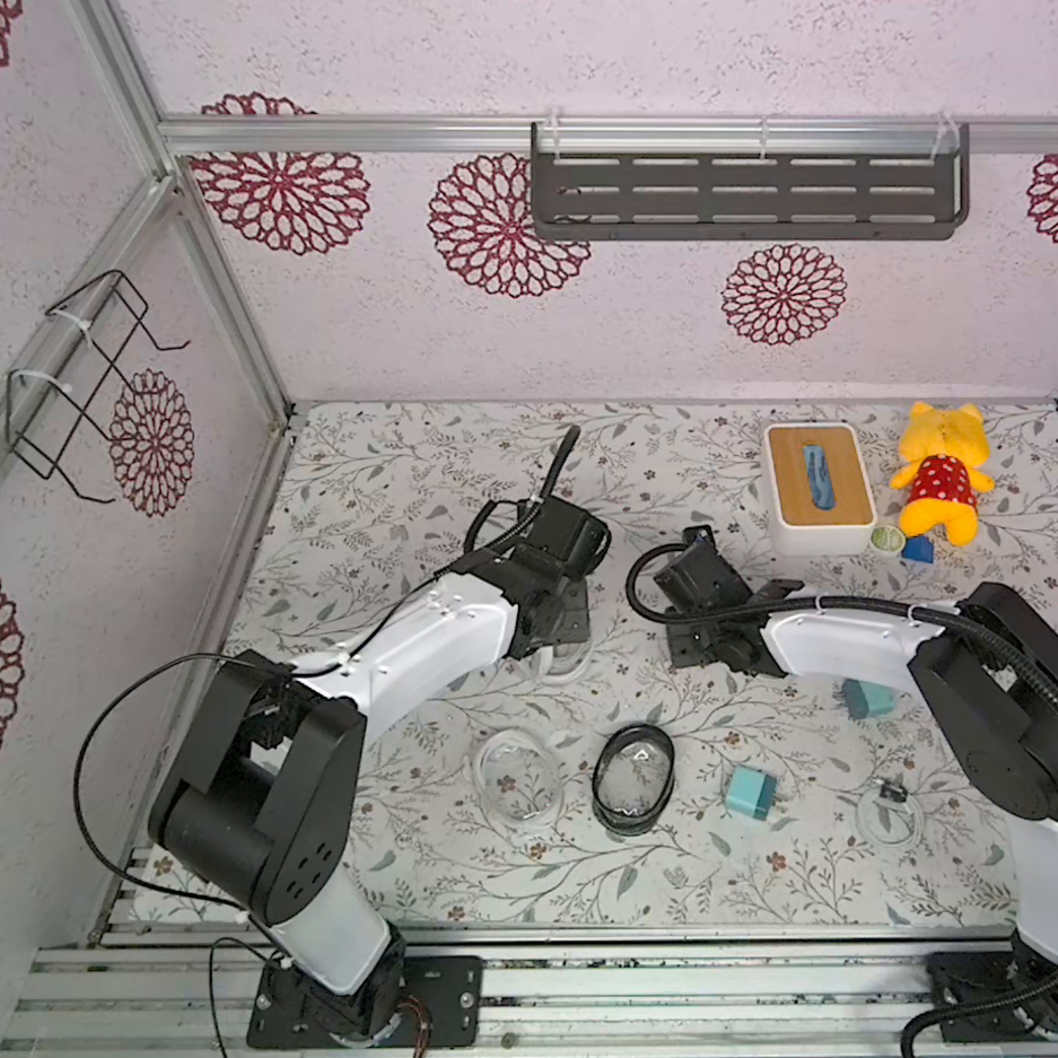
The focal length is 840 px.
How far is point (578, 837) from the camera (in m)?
0.851
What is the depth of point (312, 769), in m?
0.451
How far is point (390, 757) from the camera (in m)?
0.903
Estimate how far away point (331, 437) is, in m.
1.205
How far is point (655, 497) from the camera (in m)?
1.137
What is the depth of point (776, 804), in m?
0.872
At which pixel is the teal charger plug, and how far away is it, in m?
(751, 790), 0.861 m
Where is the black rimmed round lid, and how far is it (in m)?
(634, 770), 0.893 m
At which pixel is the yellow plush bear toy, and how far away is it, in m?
(942, 479), 1.064 m
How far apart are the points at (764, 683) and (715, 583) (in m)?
0.226
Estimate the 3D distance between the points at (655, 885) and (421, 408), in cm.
73.9
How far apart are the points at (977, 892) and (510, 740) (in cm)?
48.9
